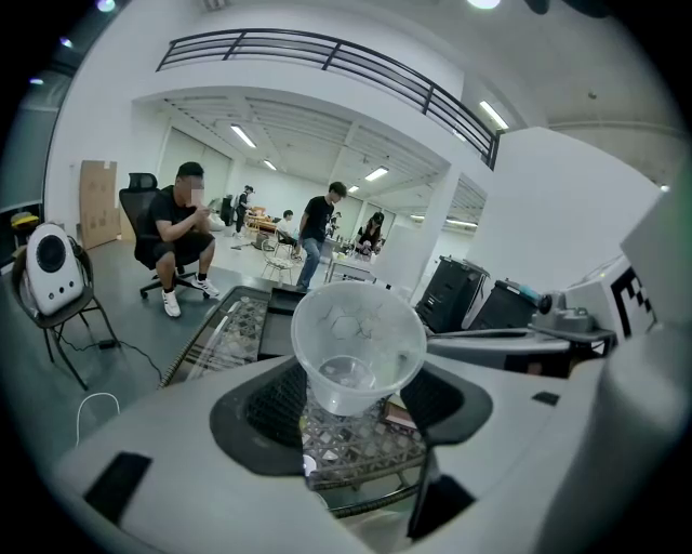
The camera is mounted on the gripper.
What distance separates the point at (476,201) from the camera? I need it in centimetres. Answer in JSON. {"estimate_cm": 307.2}
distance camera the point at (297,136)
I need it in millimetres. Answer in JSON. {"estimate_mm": 2806}
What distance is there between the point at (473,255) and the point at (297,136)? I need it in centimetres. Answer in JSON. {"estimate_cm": 414.6}
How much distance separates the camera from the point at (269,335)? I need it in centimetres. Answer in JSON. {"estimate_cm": 39.0}
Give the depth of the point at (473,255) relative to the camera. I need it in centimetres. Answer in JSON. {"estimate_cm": 228.8}
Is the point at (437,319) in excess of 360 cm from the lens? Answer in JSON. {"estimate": false}
